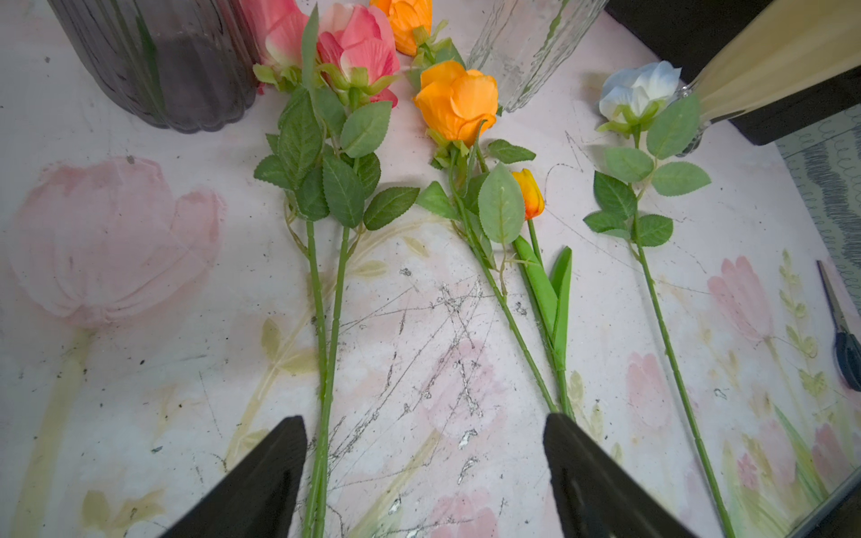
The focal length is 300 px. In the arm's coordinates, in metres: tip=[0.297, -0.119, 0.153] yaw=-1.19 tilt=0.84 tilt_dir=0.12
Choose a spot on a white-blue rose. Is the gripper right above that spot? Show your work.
White-blue rose: at (638, 93)
Going straight down, the gripper lands at: (372, 400)
Gap right in the picture ~ 0.265 m
Gap up in the picture ~ 0.284 m
Picture right, in the arm's axes = (cos(yaw), sin(yaw)) = (cos(-1.19), sin(-1.19)) = (0.372, -0.928)
Picture up, in the arm's axes = (-sin(yaw), cos(yaw)) = (0.928, 0.372)
Move = gap right * picture right + gap up * picture up = 0.265 * (0.372, -0.928) + 0.284 * (0.928, 0.372) = (0.362, -0.140) m
Target = tip + move = (0.297, -0.119) + (0.362, -0.140) = (0.659, -0.259) m
Length of the move = sqrt(0.362**2 + (-0.140)**2) = 0.388 m
Lined up (within 0.02 m)? 0.388 >= 0.02, so no
